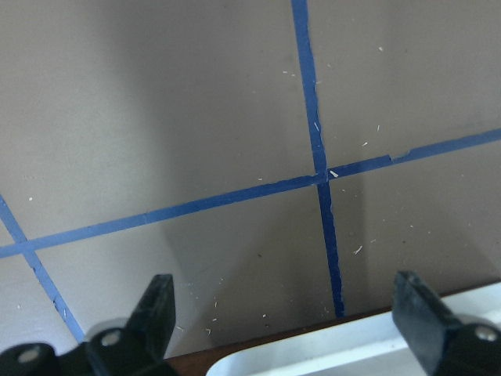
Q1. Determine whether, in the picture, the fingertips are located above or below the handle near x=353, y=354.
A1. above

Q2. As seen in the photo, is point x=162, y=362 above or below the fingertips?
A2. below

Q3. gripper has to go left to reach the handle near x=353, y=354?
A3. no

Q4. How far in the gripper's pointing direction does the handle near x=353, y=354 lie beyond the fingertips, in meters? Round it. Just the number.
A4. 0.07

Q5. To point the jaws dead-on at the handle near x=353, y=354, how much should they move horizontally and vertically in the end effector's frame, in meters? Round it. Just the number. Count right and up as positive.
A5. (0.05, -0.09)

